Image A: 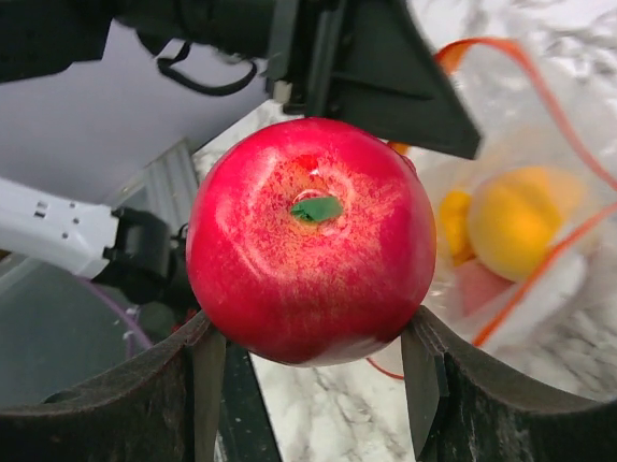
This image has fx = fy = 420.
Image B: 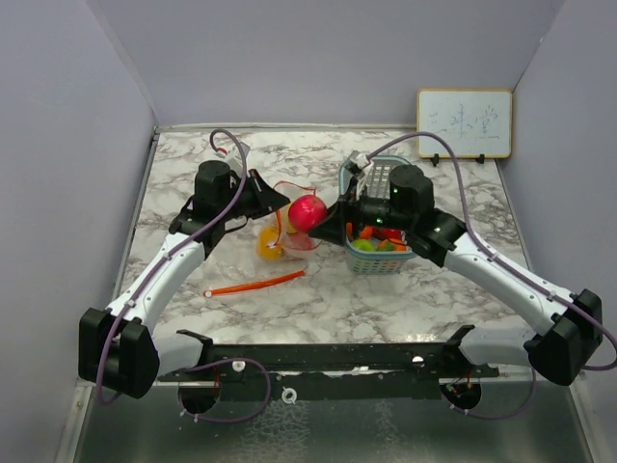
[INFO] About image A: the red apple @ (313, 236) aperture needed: 0.068 metres.
